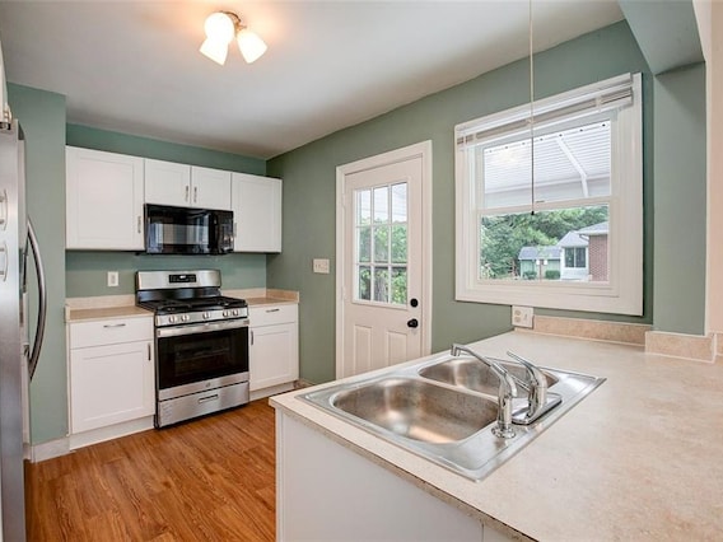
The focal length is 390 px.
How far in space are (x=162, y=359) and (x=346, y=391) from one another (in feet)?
6.78

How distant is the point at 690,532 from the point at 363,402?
34.8 inches

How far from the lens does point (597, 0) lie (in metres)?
1.70

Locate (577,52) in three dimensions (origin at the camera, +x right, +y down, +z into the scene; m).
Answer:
(1.06, -1.08, 1.98)

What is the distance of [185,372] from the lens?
2.92 metres

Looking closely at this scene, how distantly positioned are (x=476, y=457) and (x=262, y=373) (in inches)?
113

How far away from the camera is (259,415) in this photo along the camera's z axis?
3.11 meters

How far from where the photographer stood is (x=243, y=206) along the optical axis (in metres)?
3.62

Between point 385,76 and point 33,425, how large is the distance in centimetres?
303

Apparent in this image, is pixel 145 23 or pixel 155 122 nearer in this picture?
pixel 145 23

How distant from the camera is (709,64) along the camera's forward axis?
5.59 feet

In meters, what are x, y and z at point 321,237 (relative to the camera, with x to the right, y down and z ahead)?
(-0.36, -0.30, 3.46)

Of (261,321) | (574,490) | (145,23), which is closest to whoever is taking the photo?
(574,490)

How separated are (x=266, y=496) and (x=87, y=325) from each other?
162 cm

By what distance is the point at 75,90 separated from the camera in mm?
2402

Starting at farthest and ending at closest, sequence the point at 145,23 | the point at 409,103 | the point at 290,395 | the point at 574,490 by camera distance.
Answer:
the point at 409,103 → the point at 145,23 → the point at 290,395 → the point at 574,490

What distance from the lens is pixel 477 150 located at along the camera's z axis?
242 centimetres

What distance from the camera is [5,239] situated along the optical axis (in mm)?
1183

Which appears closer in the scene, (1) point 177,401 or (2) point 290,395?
(2) point 290,395

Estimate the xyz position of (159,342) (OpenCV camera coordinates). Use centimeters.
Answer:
(-147, 52, 278)

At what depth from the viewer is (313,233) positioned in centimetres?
354

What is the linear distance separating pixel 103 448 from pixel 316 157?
2.76m

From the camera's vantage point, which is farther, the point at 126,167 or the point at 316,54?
the point at 126,167
